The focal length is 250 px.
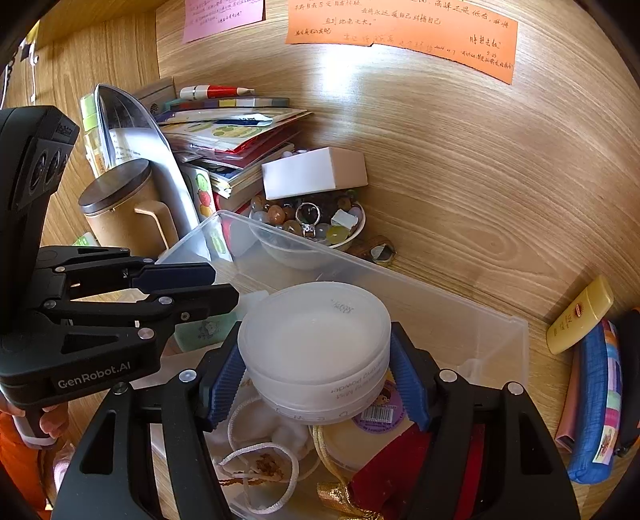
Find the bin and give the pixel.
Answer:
[500,340]

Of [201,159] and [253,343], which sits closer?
[253,343]

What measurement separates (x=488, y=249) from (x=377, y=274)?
5.82 inches

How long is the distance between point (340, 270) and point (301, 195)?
0.083 m

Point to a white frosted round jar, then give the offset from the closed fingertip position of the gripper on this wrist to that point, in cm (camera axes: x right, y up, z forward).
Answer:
(316, 340), offset (-0.1, 1.0, -4.4)

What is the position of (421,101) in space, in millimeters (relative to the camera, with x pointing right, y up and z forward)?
(89, 138, 161)

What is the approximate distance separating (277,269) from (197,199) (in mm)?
103

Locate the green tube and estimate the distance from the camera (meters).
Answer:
(200, 332), 0.136 meters

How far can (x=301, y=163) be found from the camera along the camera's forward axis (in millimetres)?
182

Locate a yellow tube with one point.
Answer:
(580, 316)

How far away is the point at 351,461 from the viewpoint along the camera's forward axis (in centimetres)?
8.5

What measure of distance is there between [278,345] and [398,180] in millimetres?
198

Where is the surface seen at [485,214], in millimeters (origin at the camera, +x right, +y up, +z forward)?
(160, 48, 190)

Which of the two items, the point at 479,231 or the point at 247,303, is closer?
the point at 247,303

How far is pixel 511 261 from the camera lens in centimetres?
19.7

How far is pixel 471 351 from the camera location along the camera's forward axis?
15.6 centimetres

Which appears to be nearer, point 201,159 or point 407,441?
point 407,441

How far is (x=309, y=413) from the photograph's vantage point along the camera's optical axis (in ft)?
0.256

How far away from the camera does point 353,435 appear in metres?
0.093

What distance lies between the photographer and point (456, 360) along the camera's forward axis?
17.1cm

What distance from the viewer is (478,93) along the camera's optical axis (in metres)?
0.128
